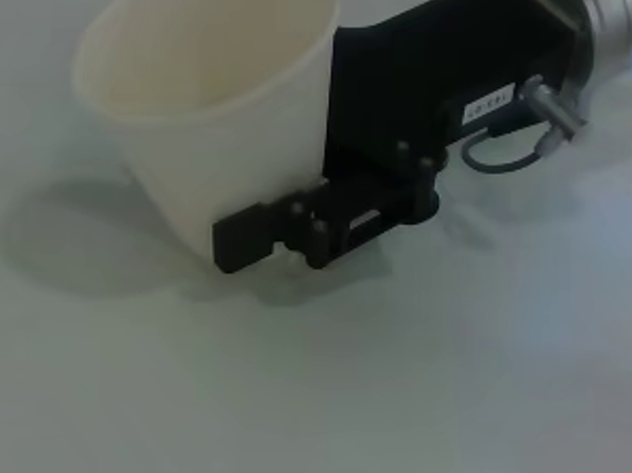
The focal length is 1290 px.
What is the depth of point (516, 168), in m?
0.517
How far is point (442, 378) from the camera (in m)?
0.407
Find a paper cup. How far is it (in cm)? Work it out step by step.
Pixel: (202, 68)
Edges: (125, 156), (336, 5)
Span in the image = sqrt((336 - 125)^2 + (156 - 5)^2) = 259 px
Physical span: about 7.7 cm
Distance = focal length * physical span / span in the image = 1290 * 7.7 / 259 = 38.4 cm
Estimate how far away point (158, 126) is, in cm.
37.4
